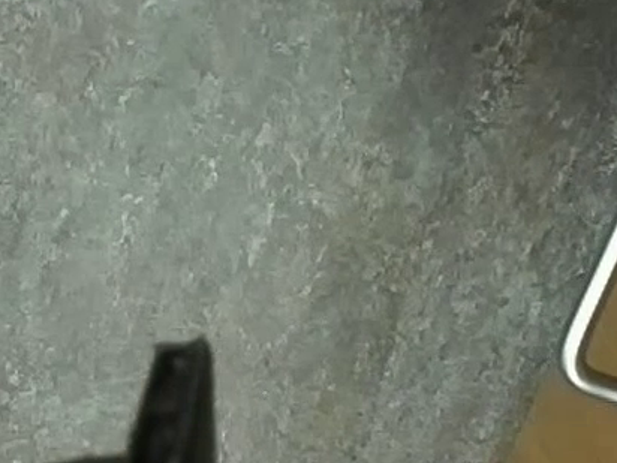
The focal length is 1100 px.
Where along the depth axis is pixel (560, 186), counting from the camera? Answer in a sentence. From the lens, pixel (560, 186) is about 110.4 cm away.
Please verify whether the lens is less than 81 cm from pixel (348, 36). no
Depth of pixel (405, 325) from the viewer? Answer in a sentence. Relative to the camera, pixel (405, 325) sits at a depth of 114.9 cm.
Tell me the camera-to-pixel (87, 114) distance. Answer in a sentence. Pixel (87, 114) lies at roughly 107.0 cm from the camera.
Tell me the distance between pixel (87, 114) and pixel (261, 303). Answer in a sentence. The 3D distance between pixel (87, 114) and pixel (261, 303) comes to 26.1 cm.
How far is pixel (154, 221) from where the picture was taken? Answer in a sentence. In camera coordinates, pixel (154, 221) has a depth of 110.6 cm.
